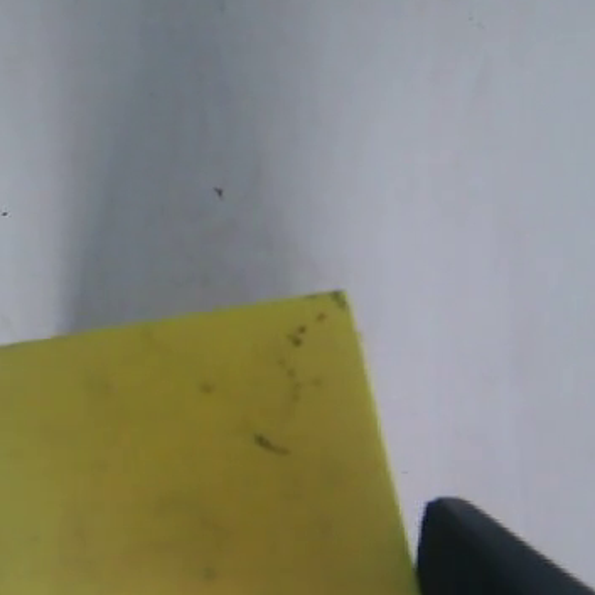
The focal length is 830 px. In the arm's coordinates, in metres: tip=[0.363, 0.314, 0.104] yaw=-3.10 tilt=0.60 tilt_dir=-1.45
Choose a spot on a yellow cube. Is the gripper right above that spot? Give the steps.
Yellow cube: at (171, 519)
Spot straight below the gripper: (193, 567)
Error right in the image ≈ -0.003 m
Error up in the image ≈ 0.006 m
Image right, in the arm's axes = (cos(yaw), sin(yaw)) = (cos(-3.10), sin(-3.10)) = (-0.999, -0.042)
Image up, in the arm's axes = (-sin(yaw), cos(yaw)) = (0.042, -0.999)
Move = error right * image right + error up * image up = -0.003 * (-0.999, -0.042) + 0.006 * (0.042, -0.999) = (0.003, -0.006) m
Goal = tip + move = (0.363, 0.314) + (0.003, -0.006) = (0.366, 0.308) m
Distance to move = sqrt(0.003^2 + (-0.006)^2) = 0.007 m
Lined up (within 0.02 m)? 0.007 < 0.02, so yes
